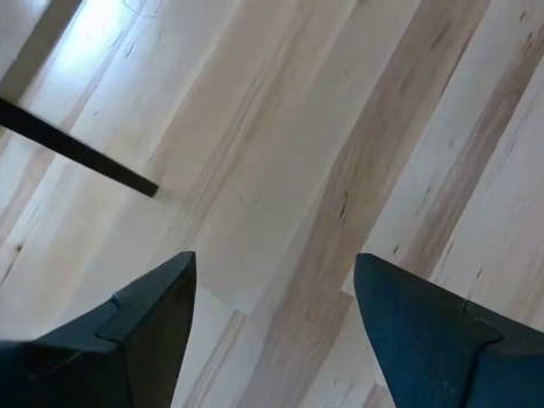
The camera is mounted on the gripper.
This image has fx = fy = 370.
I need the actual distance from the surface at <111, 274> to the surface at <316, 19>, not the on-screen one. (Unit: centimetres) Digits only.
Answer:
25.9
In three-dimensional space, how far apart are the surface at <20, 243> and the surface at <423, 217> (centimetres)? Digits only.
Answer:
32.5
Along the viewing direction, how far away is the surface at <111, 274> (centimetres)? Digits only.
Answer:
28.2
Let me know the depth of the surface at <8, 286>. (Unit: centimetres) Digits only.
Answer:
29.9
